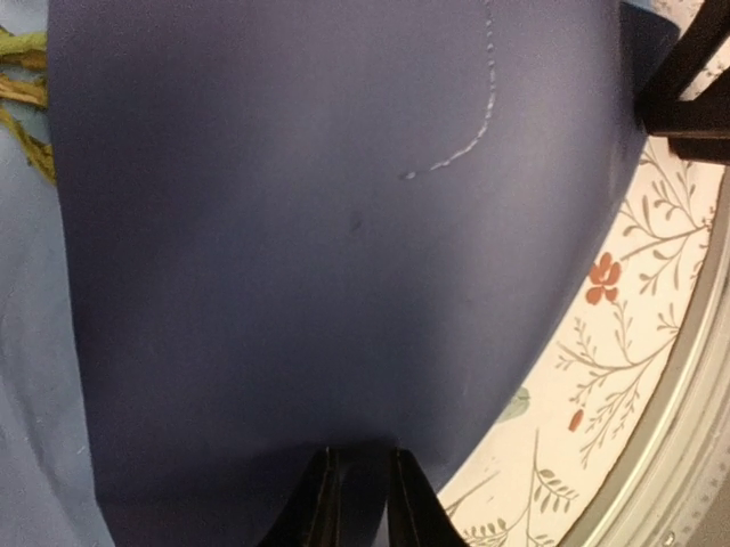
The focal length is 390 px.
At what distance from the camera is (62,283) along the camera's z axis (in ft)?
0.240

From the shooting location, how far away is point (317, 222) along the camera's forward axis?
0.283ft

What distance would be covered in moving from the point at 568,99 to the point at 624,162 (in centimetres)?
3.1

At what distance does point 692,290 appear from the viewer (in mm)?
127

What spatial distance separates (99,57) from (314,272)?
0.241ft

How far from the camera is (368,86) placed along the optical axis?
0.285 feet

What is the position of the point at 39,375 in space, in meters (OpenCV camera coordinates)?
(-0.083, 0.028, 0.074)

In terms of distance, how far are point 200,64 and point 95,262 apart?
0.051 metres

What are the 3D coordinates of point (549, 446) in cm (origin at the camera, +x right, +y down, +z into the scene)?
(6.4, 6.0, 11.2)

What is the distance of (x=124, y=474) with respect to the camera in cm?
7.7

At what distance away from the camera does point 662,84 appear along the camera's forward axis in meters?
0.092

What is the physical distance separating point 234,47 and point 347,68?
0.089 ft

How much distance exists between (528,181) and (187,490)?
12.2cm

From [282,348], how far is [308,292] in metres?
0.014

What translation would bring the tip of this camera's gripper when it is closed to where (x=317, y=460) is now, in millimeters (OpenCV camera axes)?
(-11, -6, -10)

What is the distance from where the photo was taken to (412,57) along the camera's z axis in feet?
0.294

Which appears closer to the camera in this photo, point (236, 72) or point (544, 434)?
point (236, 72)

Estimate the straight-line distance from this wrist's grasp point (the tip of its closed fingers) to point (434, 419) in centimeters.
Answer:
2.2

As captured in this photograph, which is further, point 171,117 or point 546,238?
point 546,238

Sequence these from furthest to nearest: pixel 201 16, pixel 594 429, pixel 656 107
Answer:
pixel 594 429, pixel 656 107, pixel 201 16

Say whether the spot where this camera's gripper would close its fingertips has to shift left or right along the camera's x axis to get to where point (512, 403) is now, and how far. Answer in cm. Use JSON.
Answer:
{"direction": "right", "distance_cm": 4.6}

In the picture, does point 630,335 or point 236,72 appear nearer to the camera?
point 236,72

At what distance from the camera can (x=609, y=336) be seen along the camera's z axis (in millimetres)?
115

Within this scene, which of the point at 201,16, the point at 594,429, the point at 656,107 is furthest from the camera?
the point at 594,429

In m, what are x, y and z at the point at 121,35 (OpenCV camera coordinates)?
(-0.056, -0.054, 0.067)

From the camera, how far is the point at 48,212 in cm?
7.1

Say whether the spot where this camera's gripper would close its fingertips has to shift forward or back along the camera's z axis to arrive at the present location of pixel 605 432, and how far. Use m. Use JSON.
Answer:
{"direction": "forward", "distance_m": 0.024}
